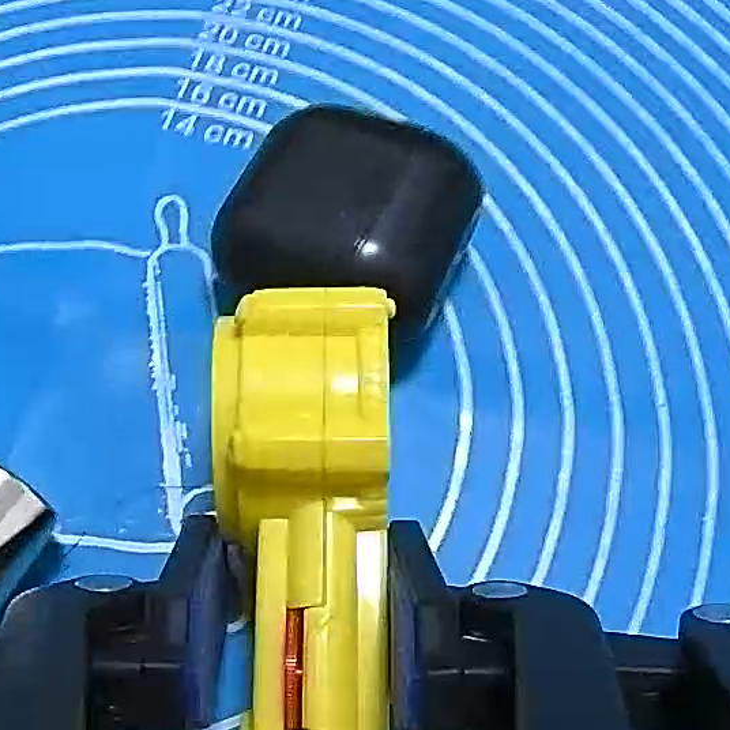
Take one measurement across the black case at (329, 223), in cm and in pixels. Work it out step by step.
True span ≈ 4.3 cm
Edges: (230, 191), (460, 265)
Apparent span = √((460 − 230)² + (265 − 191)²) = 242 px
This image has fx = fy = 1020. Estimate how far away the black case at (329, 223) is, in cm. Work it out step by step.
Depth = focal length × true span / apparent span = 1020 × 4.3 / 242 = 18.1 cm
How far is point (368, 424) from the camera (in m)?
0.13
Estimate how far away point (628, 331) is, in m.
0.20
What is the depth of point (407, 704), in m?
0.09
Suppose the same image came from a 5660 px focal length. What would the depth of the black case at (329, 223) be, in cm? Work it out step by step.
Depth = focal length × true span / apparent span = 5660 × 4.3 / 242 = 100.6 cm
